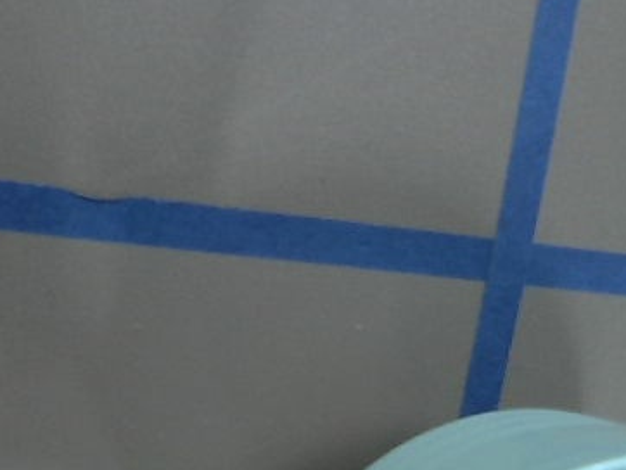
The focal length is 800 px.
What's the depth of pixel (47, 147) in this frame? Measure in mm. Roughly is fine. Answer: around 154 millimetres
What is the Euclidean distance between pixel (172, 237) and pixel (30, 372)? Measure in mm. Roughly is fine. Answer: around 40 millimetres
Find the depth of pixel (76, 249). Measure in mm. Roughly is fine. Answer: around 159 millimetres
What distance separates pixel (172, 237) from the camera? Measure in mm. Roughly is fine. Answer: around 164 millimetres
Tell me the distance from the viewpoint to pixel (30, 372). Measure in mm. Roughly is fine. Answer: around 159 millimetres
